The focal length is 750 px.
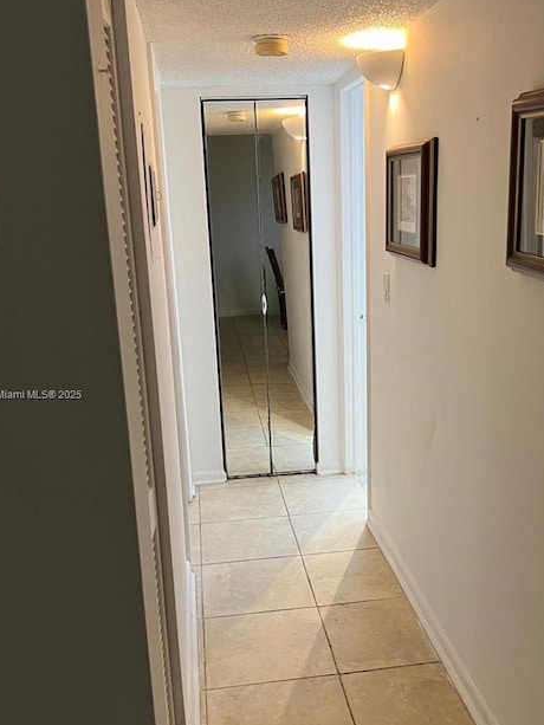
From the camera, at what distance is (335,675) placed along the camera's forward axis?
2395 mm

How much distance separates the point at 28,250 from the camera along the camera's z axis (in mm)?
1126

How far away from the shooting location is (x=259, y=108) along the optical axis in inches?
151

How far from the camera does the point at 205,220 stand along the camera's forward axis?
394 centimetres

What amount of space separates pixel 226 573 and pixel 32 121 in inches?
93.0

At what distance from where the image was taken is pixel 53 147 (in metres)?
1.10

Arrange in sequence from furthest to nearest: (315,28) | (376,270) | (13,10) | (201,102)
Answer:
(201,102) → (376,270) → (315,28) → (13,10)

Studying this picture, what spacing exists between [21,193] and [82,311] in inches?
7.4

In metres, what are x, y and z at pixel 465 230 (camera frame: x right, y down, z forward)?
(0.54, -0.37, 2.08)

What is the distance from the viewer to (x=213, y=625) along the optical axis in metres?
2.72

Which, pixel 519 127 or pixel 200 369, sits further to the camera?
pixel 200 369

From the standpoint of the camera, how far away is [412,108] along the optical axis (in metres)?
2.51

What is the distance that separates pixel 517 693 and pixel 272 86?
298 centimetres

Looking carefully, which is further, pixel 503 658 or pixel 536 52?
pixel 503 658

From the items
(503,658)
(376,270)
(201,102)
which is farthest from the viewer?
(201,102)

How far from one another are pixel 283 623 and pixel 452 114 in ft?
5.97

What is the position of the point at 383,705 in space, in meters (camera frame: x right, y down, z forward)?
(0.34, 1.05, 2.24)

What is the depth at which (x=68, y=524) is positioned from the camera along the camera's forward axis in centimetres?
124

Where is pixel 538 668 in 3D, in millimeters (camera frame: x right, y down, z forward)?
(643, 739, 1748)

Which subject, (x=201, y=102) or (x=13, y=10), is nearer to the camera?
(x=13, y=10)

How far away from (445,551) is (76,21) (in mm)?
1918

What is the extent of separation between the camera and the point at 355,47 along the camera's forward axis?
280 centimetres

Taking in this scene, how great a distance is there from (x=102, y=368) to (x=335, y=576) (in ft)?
6.93
